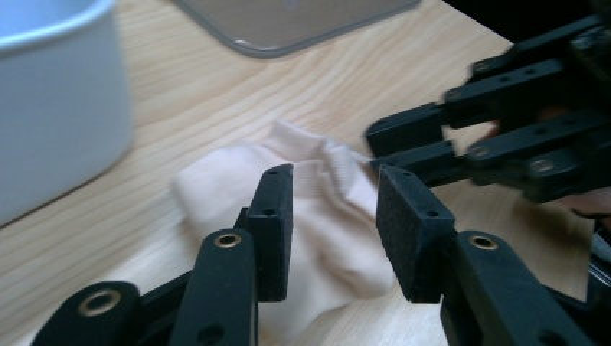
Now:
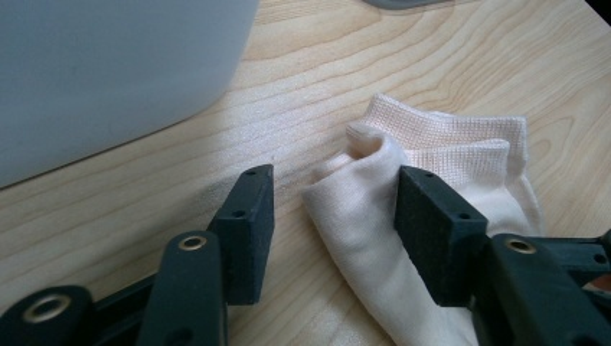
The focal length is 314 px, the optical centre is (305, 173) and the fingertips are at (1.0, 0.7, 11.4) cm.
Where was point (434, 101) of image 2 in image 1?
[317, 120]
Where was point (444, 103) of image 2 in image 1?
[327, 119]
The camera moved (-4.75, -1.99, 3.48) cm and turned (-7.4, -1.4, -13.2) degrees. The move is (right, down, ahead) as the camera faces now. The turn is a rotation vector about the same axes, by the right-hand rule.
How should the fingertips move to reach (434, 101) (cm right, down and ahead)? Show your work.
Match in image 1: (317, 120)
Lens distortion: small
Without the rotation = (317, 120) rotated by (7.4, 1.4, 13.2) degrees = (342, 83)
Shift in x = 342 - 434 = -92 px
Pixels from centre = 342 - 305 = 37 px
Depth = (focal length × move right - pixels from centre × move ahead) / shift = (314 × (-4.75) - 37 × 3.48) / (-92) = (-1491.5 - 128.76) / (-92) = -1620.26 / (-92) = 17.6 cm
Right of the camera = (x - centre x) × depth / focal length = (434 - 305) × 17.6 / 314 = 7.2 cm
Down from the camera = (y - centre y) × depth / focal length = (101 - 173) × 17.6 / 314 = -4.0 cm
Offset = (right, down, depth) - fingertips = (7.2, -4.0, 17.6) - (1.0, 0.7, 11.4) = (6.2, -4.7, 6.2) cm
Is that point where the fingertips would close? no
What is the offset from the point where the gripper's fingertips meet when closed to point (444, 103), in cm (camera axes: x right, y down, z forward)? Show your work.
Match in image 1: (327, 119)
Lens distortion: small
Without the rotation = (327, 119) rotated by (7.4, 1.4, 13.2) degrees = (352, 84)
Shift in x = 352 - 444 = -92 px
Pixels from centre = 352 - 305 = 47 px
Depth = (focal length × move right - pixels from centre × move ahead) / shift = (314 × (-4.75) - 47 × 3.48) / (-92) = (-1491.5 - 163.56) / (-92) = -1655.06 / (-92) = 18.0 cm
Right of the camera = (x - centre x) × depth / focal length = (444 - 305) × 18.0 / 314 = 8.0 cm
Down from the camera = (y - centre y) × depth / focal length = (103 - 173) × 18.0 / 314 = -4.0 cm
Offset = (right, down, depth) - fingertips = (8.0, -4.0, 18.0) - (1.0, 0.7, 11.4) = (7.0, -4.7, 6.6) cm
Is that point where the fingertips would close? no
